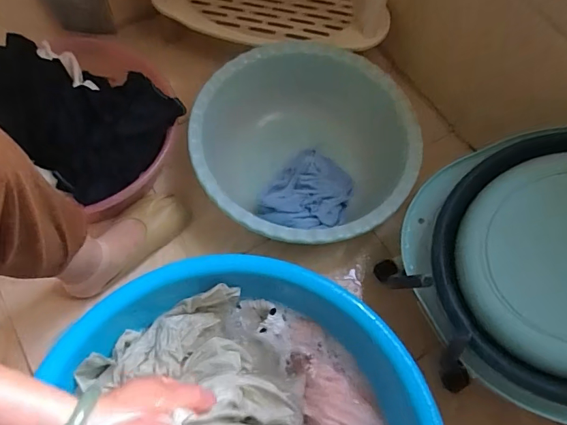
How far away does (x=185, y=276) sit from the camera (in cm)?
58.0

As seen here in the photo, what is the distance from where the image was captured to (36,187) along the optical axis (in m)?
0.398

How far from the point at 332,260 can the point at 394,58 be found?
0.449m

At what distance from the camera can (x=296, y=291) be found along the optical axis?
1.969 ft

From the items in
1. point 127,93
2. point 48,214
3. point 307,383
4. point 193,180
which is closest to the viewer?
point 48,214

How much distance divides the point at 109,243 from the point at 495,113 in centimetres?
71.1

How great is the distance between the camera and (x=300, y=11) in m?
0.910

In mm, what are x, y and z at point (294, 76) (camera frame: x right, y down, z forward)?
(21, -252, 819)

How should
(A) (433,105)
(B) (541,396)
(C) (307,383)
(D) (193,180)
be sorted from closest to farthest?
(B) (541,396)
(C) (307,383)
(D) (193,180)
(A) (433,105)

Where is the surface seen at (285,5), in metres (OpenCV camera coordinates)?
(0.003, -0.426, 0.910)

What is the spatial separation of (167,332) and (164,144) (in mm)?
288

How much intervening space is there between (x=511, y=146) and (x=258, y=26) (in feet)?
1.757

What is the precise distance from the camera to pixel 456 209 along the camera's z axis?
0.614 m

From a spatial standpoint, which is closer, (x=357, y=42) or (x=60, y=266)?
(x=60, y=266)

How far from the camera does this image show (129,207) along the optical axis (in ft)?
2.499

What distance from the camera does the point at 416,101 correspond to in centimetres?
92.7

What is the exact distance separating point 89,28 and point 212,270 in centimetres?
59.3

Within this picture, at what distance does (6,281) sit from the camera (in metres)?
0.713

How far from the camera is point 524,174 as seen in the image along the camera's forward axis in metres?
0.593

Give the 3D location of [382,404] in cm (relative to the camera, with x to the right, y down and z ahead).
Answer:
(13.3, 25.8, 59.7)

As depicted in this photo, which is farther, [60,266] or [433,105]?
[433,105]

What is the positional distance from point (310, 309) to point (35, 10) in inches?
28.63

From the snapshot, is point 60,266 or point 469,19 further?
point 469,19
